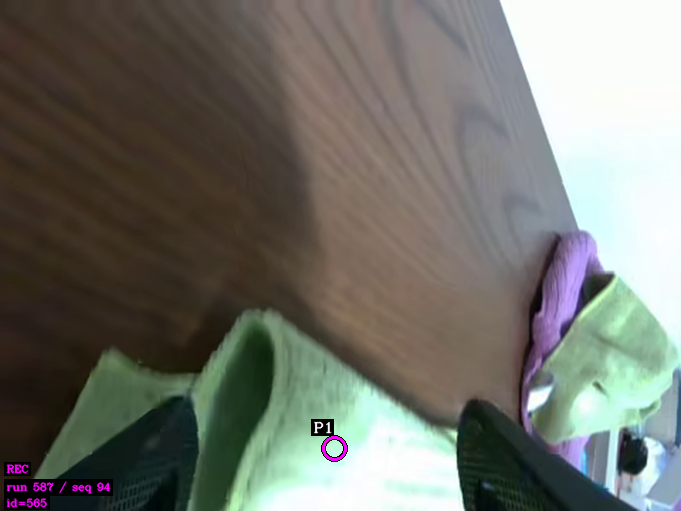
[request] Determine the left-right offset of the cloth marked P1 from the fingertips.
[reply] right 4 millimetres
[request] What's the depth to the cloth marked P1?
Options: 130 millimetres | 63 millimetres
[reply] 130 millimetres
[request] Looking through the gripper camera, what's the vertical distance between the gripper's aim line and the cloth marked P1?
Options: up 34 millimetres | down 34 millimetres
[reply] down 34 millimetres
